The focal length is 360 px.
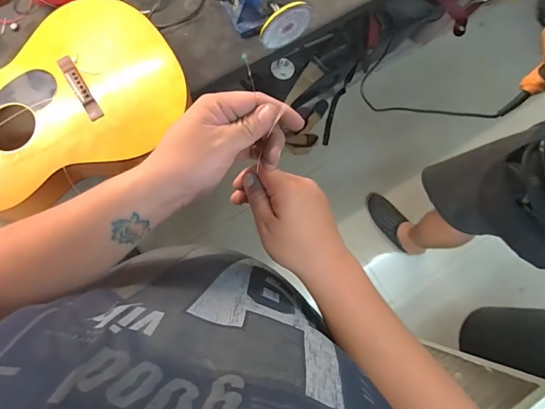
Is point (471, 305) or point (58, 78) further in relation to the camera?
point (471, 305)

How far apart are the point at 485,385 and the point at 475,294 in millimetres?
617

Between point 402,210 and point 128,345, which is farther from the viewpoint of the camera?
point 402,210

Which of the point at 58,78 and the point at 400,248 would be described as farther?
the point at 400,248

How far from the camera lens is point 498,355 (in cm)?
141.1

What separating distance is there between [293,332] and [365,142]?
1.319 metres

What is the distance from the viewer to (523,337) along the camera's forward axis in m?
1.336

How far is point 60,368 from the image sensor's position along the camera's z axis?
21.2cm

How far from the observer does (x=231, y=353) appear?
0.897ft

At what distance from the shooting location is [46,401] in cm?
19.2

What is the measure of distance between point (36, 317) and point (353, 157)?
1.428 metres

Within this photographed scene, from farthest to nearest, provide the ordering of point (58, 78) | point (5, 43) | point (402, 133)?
1. point (402, 133)
2. point (5, 43)
3. point (58, 78)

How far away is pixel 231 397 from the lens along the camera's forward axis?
0.236m

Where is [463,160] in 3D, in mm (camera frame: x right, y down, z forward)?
(430, -106, 868)

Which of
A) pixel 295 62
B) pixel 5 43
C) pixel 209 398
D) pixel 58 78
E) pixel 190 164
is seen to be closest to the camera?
pixel 209 398

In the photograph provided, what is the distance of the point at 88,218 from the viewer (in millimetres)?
307

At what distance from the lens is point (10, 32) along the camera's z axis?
75.2 centimetres

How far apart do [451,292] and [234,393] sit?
58.95 inches

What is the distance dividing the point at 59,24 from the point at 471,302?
5.366ft

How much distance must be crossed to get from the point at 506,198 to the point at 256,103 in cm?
61.3

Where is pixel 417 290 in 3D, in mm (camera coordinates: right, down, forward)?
(578, 336, 1580)

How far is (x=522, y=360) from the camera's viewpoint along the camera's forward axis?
1.330 m

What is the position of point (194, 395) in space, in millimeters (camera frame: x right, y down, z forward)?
(-50, 118, 236)
